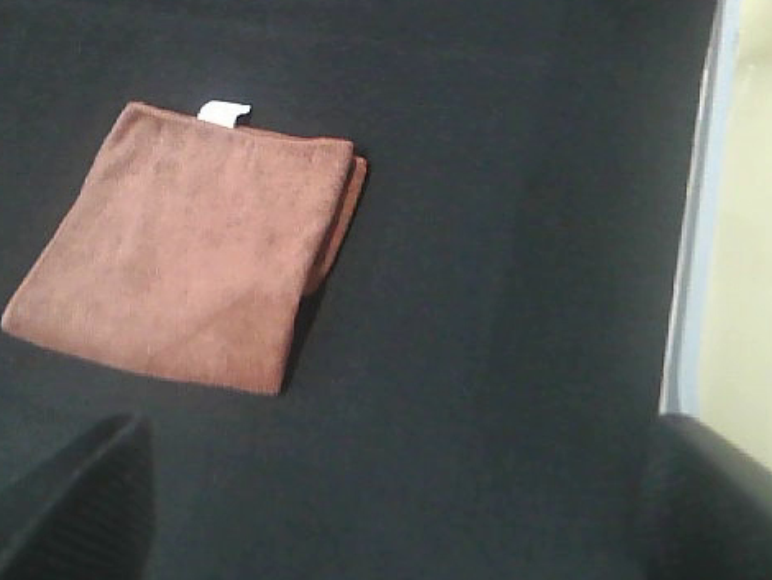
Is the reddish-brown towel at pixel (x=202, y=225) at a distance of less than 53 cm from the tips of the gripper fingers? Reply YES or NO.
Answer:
YES
